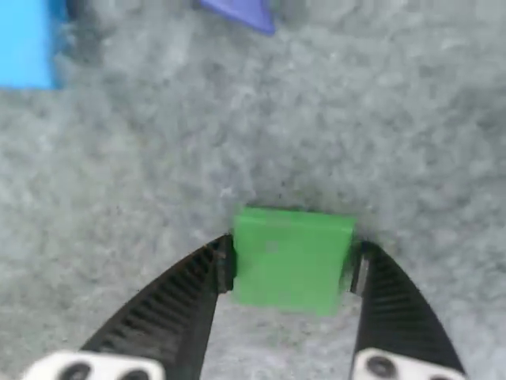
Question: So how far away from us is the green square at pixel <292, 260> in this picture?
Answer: 12.5 cm

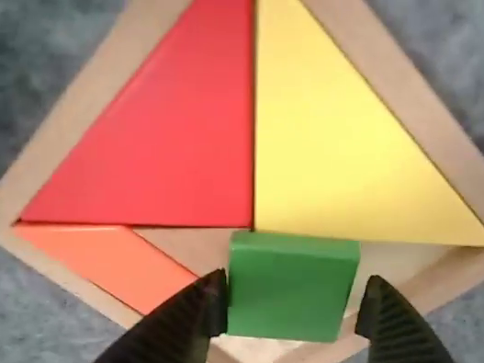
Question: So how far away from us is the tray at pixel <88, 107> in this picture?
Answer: 10.9 cm

